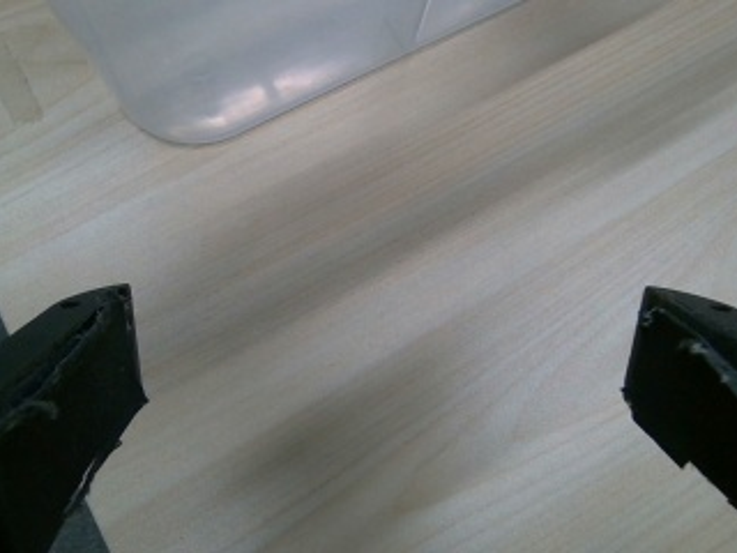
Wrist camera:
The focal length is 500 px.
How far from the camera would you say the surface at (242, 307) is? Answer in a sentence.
Its depth is about 15 centimeters.
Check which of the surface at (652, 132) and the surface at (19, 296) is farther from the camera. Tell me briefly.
Looks like the surface at (652, 132).
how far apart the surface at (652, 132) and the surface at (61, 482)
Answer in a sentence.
I get 20 centimeters.
